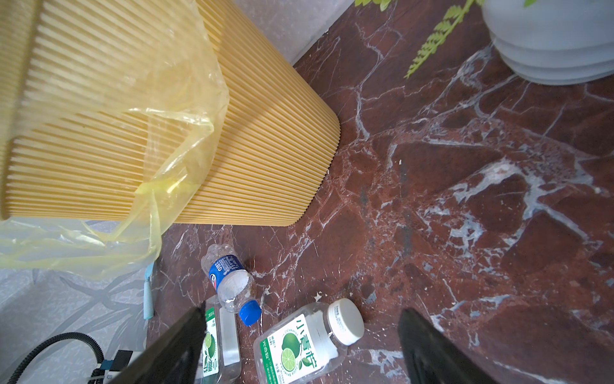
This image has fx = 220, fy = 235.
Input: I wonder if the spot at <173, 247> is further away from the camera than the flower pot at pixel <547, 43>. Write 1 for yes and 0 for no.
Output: 1
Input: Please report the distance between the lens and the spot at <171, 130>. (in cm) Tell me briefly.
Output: The camera is 14.5 centimetres from the spot at <171, 130>.
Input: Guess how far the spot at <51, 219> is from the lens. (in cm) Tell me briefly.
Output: Depth: 16.8 centimetres.
